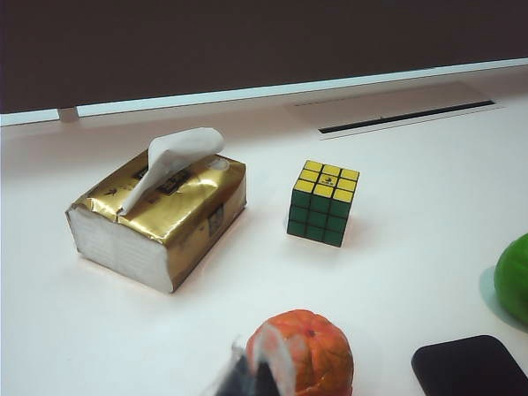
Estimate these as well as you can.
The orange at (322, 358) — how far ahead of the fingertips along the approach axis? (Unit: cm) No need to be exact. Roughly 10 centimetres.
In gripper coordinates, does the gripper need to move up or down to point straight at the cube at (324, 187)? Down.
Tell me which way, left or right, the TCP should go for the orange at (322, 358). Right.
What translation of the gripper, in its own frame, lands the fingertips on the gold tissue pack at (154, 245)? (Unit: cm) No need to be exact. Left by 10 centimetres, then down by 9 centimetres, then forward by 19 centimetres.
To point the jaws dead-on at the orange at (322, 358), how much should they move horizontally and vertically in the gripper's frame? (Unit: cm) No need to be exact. Right by 3 centimetres, then down by 11 centimetres.
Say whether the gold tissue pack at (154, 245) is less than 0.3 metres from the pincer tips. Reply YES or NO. YES.
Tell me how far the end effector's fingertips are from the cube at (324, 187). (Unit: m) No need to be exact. Roughly 0.30 metres.
